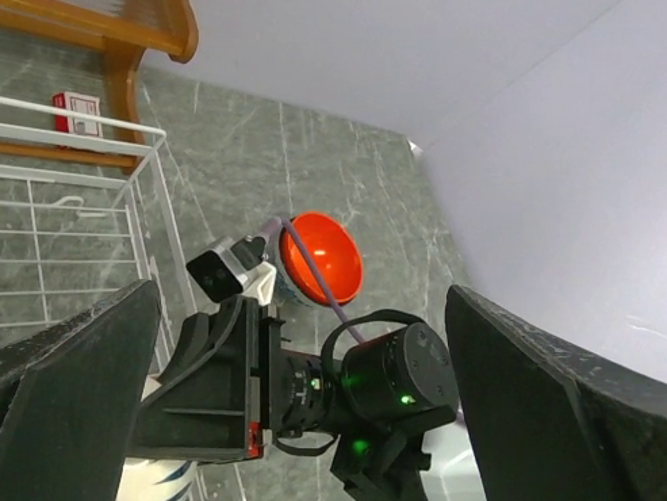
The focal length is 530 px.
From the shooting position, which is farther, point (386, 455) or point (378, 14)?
point (378, 14)

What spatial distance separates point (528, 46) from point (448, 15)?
19.9cm

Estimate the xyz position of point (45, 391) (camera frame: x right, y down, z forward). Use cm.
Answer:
(-4.7, 2.3, 8.5)

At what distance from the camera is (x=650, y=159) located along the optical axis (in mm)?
807

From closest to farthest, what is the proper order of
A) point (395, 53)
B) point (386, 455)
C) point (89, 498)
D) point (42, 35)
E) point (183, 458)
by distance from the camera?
point (89, 498) < point (183, 458) < point (386, 455) < point (42, 35) < point (395, 53)

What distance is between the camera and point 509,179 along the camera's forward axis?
3.154 feet

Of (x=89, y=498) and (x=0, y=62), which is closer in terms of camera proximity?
(x=89, y=498)

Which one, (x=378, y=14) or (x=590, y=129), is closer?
(x=378, y=14)

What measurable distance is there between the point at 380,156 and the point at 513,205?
0.25 metres

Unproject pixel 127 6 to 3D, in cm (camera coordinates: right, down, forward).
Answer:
(-22.5, -26.7, 55.3)

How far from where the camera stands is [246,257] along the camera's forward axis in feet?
1.30

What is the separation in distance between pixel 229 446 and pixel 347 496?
29.6 cm

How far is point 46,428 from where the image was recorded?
3.41 inches

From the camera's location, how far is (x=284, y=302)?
0.63m

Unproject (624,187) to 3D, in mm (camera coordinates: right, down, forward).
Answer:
(447, -98, 832)

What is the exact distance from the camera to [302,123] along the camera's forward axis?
838mm

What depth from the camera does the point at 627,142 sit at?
0.83 m

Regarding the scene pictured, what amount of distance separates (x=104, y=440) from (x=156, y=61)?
0.65 m

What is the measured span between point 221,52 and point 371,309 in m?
0.40

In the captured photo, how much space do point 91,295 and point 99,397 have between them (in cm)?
40.7

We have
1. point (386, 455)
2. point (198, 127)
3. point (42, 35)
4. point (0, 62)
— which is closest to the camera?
point (386, 455)

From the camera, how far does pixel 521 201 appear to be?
0.94 m

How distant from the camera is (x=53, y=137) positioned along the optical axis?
40.6cm
